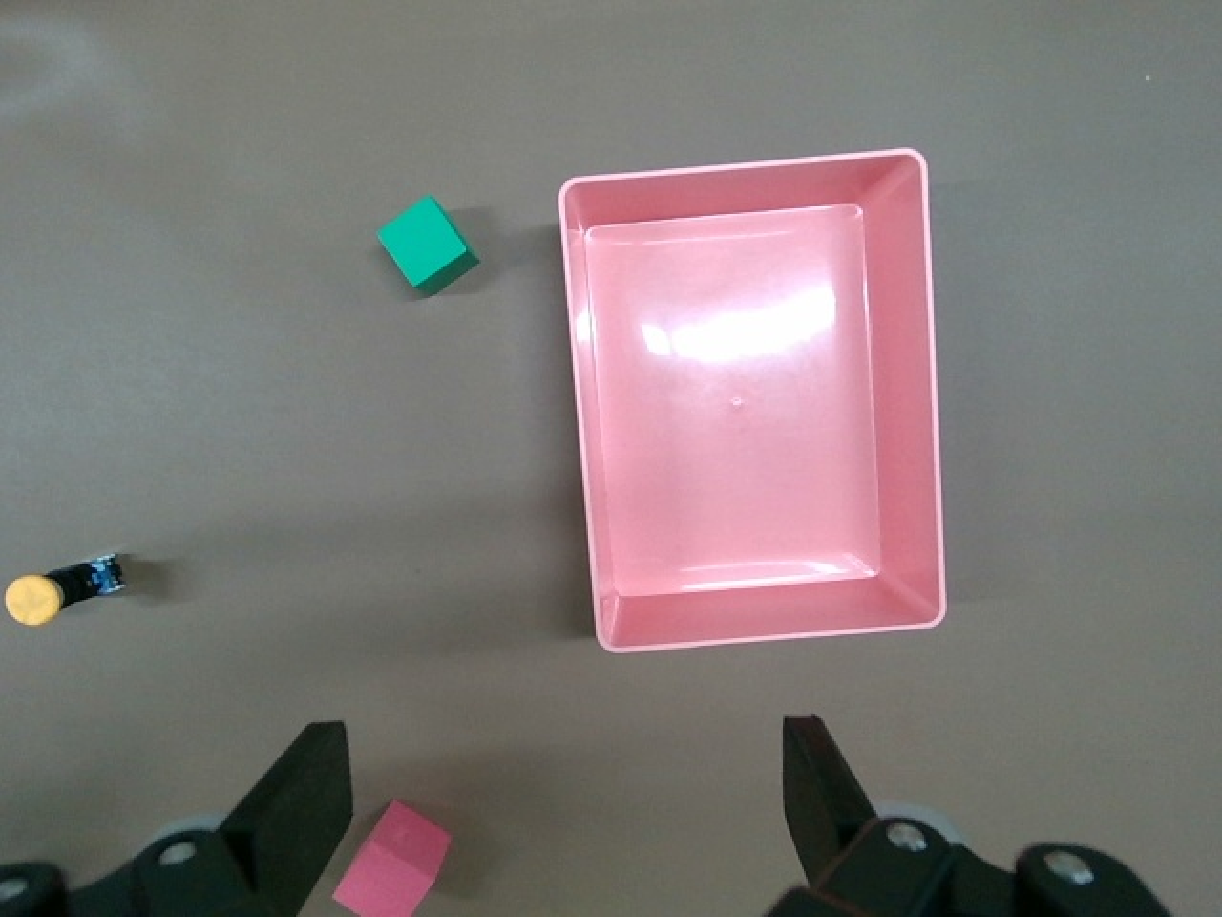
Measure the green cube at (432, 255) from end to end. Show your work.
Real span ~ 5.7 cm
Edges: (403, 214), (451, 281)
Span in pixels = sqrt((451 - 403)**2 + (281 - 214)**2) = 82 px
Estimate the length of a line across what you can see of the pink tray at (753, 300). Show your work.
Real span ~ 32.3 cm
Edges: (740, 165), (781, 637)
Span in pixels = sqrt((781 - 740)**2 + (637 - 165)**2) = 474 px
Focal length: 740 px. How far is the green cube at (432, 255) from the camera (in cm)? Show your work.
Depth = focal length * real span / span in pixels = 740 * 5.7 / 82 = 51.4 cm
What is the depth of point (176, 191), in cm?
57.5
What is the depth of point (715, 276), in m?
0.574
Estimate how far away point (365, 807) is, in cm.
62.9
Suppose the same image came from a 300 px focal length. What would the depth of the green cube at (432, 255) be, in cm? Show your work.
Depth = focal length * real span / span in pixels = 300 * 5.7 / 82 = 20.9 cm
